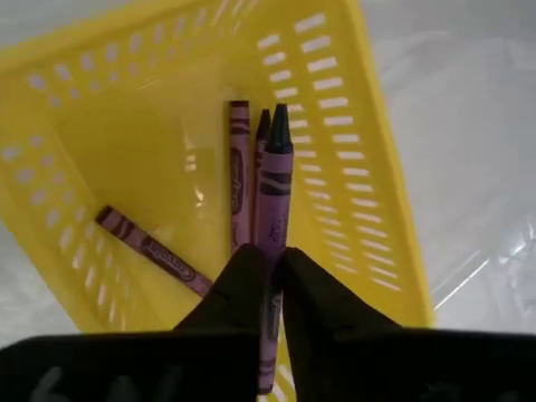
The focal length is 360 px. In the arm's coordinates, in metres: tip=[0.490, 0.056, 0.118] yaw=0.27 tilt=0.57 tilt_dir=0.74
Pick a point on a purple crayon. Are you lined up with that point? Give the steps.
Purple crayon: at (275, 179)
Going straight down, the gripper lands at: (189, 230)
Gap right in the image ≈ -0.005 m, after correcting for the viewing angle (in raw pixels, the point is right of the landing spot)
Gap up in the image ≈ 0.026 m
Image right, in the arm's axes = (cos(yaw), sin(yaw)) = (cos(0.27), sin(0.27)) = (0.964, 0.267)
Image up, in the arm's axes = (-sin(yaw), cos(yaw)) = (-0.267, 0.964)
Move = gap right × image right + gap up × image up = -0.005 × (0.964, 0.267) + 0.026 × (-0.267, 0.964) = (-0.012, 0.024) m
Goal = tip + move = (0.490, 0.056) + (-0.012, 0.024) = (0.478, 0.080) m
Length of the move = √((-0.012)² + 0.024²) = 0.027 m
Lined up (within 0.02 m)? 0.027 ≥ 0.02, so no
